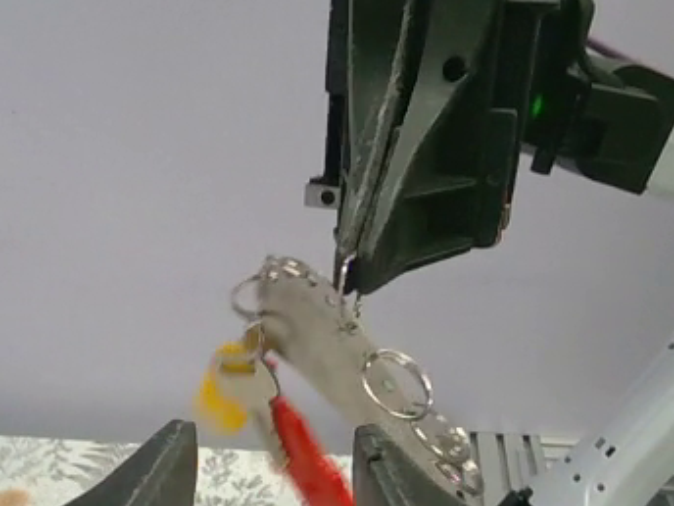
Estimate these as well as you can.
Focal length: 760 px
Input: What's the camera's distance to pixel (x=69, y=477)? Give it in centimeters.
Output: 81.5 centimeters
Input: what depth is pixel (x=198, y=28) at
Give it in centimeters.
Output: 75.1 centimeters
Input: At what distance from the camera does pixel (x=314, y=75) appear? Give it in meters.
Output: 0.760 meters
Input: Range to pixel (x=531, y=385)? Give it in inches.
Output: 34.3 inches
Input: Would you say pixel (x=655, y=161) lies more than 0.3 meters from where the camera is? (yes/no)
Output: yes
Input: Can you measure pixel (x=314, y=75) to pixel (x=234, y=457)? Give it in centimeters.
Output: 42.4 centimeters
